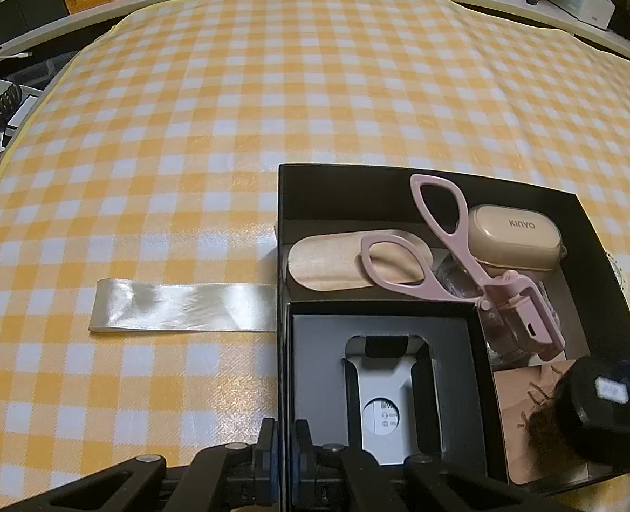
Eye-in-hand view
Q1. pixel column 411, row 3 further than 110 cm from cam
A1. no

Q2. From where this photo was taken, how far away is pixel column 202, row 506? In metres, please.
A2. 0.06 m

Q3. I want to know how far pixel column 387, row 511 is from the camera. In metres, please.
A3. 0.07 m

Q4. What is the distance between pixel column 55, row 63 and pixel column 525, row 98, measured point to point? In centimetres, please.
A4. 71 cm

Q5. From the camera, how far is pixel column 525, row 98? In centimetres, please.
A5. 40 cm

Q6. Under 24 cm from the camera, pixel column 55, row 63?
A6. no

